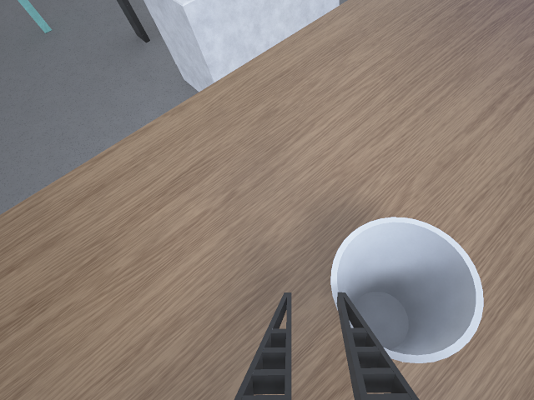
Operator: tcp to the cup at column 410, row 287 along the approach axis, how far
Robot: 5.7 centimetres
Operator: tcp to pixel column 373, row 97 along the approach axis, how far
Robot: 26.7 centimetres
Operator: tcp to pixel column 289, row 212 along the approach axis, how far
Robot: 15.3 centimetres
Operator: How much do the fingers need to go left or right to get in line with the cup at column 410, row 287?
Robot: 7.0 centimetres to the right
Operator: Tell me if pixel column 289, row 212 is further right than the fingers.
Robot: no
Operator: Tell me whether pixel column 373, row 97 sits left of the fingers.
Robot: no
